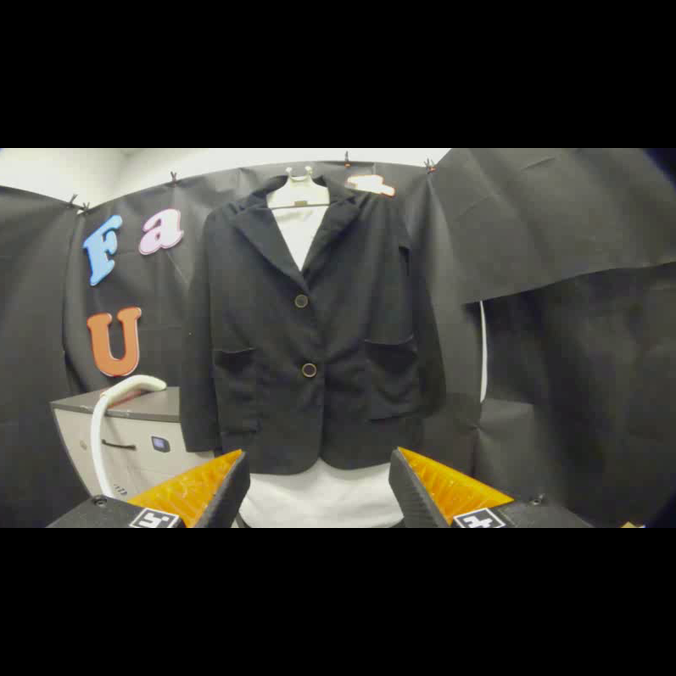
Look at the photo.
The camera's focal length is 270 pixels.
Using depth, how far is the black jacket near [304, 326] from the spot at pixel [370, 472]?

30.6 centimeters.

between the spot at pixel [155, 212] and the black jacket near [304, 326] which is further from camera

The spot at pixel [155, 212].

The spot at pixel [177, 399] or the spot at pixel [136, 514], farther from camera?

The spot at pixel [177, 399].

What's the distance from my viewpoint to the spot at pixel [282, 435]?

40.6 centimeters.

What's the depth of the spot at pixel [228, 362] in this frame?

42.1 centimeters.

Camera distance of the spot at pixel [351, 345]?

45.3 centimeters.

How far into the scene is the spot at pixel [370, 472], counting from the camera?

40.8 centimeters.

